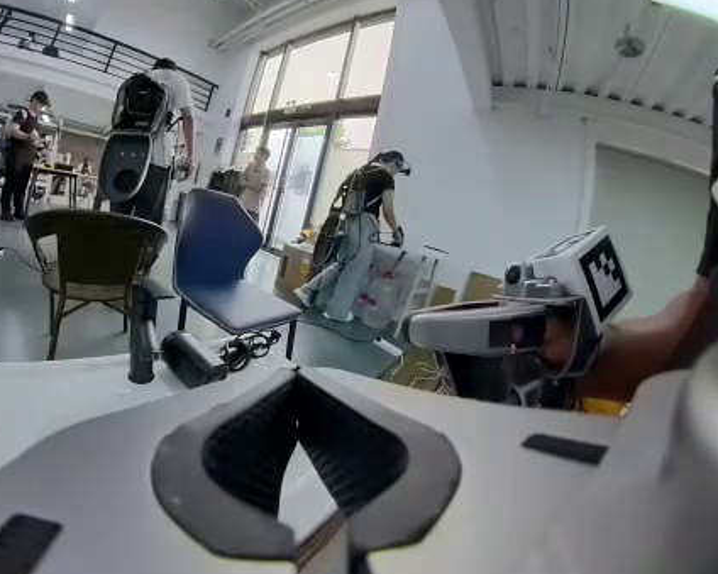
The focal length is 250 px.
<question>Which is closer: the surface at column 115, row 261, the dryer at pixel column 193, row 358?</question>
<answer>the dryer at pixel column 193, row 358</answer>
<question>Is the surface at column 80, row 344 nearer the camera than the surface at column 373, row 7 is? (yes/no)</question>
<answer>yes</answer>
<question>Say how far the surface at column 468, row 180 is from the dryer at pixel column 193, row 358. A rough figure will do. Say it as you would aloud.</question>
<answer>nine feet</answer>
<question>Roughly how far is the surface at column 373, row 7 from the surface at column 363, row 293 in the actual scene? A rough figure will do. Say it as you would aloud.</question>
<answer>fifteen feet</answer>
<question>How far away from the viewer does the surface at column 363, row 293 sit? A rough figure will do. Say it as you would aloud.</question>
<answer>eight feet</answer>
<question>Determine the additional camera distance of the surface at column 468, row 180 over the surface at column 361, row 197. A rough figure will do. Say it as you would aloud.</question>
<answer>two feet</answer>
